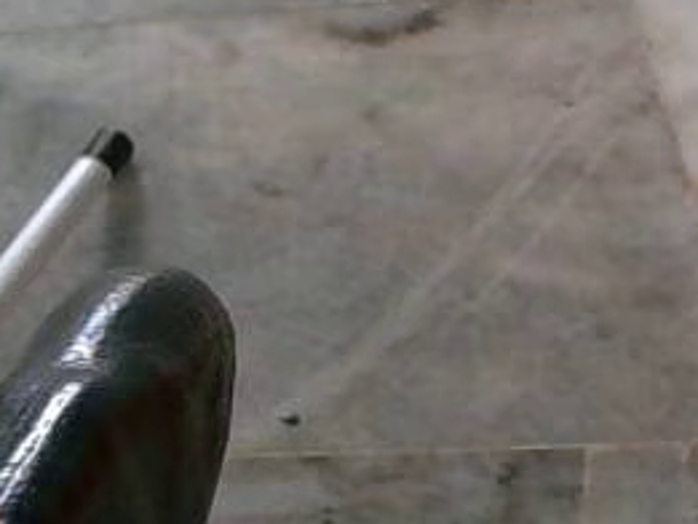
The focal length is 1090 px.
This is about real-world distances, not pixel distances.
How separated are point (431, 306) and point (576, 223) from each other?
109mm

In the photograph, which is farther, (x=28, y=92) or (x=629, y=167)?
(x=28, y=92)

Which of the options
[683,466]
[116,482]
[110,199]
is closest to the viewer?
[116,482]

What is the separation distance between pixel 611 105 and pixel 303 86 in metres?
0.21

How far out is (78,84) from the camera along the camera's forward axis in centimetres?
81.5

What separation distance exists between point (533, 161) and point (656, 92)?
3.76 inches

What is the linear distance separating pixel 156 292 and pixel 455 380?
611 millimetres

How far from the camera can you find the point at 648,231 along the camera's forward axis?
0.69 meters

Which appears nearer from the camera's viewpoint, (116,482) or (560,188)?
(116,482)

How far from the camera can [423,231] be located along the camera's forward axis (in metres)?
0.72

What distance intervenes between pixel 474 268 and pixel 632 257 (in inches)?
4.08

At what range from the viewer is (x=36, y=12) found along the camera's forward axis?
0.84 m

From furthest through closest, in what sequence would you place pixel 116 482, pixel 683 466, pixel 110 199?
pixel 110 199 > pixel 683 466 > pixel 116 482

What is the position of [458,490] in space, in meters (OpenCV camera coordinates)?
(0.069, 0.144, 0.679)

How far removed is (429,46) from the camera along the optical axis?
752 millimetres

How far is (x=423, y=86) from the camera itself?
0.75m

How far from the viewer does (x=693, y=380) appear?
0.66 m

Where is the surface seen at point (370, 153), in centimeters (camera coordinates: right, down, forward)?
(1.6, -7.4, 74.5)

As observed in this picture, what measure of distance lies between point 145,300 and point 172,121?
0.71 m

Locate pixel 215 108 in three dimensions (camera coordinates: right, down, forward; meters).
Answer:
(-0.092, -0.108, 0.782)

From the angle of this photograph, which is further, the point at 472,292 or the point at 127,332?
the point at 472,292

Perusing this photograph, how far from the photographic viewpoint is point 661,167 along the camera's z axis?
27.29 inches

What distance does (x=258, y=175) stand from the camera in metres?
0.76
